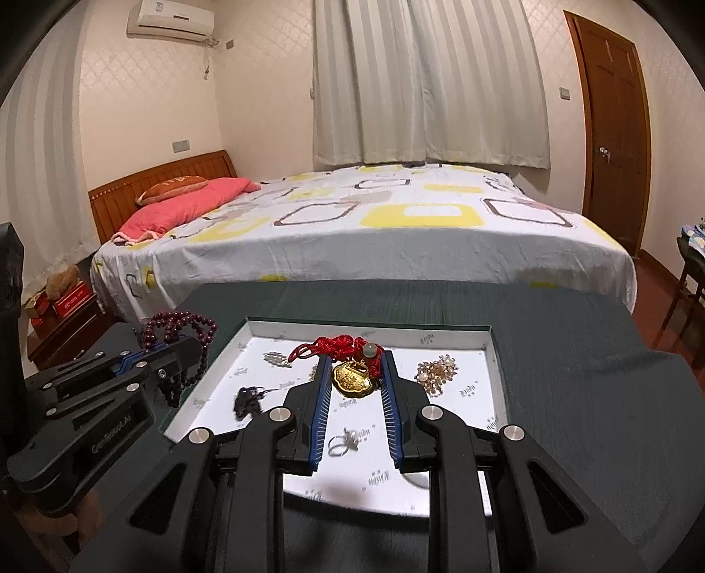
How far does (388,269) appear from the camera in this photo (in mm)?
516

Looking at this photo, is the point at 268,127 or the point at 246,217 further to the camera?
the point at 268,127

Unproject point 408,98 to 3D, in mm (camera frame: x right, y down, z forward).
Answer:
(335, -1258, 1363)

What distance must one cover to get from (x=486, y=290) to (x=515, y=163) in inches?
60.50

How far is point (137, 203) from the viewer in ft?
3.737

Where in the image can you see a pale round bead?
(369, 351)

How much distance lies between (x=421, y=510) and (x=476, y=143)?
183.1 cm

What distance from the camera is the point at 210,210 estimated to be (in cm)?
121.7

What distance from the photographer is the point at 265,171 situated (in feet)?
6.425

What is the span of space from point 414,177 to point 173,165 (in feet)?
5.275

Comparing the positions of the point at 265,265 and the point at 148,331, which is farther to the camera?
the point at 265,265

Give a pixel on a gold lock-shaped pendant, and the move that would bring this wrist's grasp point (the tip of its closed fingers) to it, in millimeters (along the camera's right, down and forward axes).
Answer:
[353, 380], offset (-3, 4, -5)

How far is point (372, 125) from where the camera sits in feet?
4.999

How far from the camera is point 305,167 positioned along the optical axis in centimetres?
187.6

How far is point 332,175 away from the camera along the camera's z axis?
1.548 m

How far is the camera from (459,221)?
490 mm

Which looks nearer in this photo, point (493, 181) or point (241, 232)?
point (241, 232)

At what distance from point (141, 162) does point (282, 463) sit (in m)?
2.016

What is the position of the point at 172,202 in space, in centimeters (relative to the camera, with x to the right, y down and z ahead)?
(-93.5, -47.7, 108.8)
